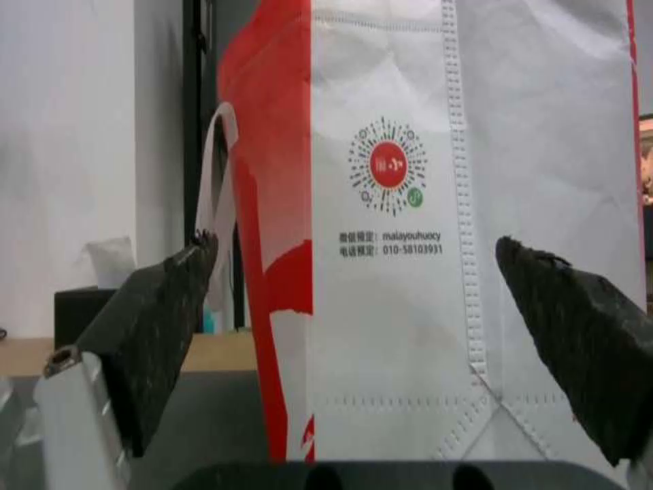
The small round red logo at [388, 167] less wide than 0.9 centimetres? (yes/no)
No

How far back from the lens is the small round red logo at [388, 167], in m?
Somewhere near 0.191 metres.

